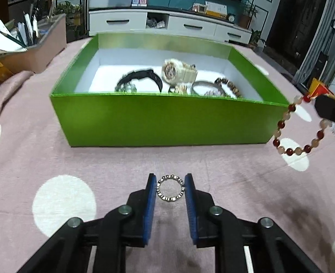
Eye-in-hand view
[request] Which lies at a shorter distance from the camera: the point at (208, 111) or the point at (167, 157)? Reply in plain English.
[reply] The point at (208, 111) and the point at (167, 157) differ in depth, and the closer of them is the point at (208, 111).
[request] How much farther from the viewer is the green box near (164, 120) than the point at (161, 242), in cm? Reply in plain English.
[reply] With the point at (161, 242) set to zero depth, the green box near (164, 120) sits at 3.7 centimetres.
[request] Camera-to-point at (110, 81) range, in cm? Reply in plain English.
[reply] Seen from the camera, the point at (110, 81) lies at a depth of 26.5 centimetres.
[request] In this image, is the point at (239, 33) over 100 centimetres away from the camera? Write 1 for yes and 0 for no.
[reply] 1
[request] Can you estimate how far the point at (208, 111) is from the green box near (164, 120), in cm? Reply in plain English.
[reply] The real-world distance between the green box near (164, 120) and the point at (208, 111) is approximately 4.4 centimetres.
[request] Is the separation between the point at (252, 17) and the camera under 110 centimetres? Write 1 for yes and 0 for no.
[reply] 0
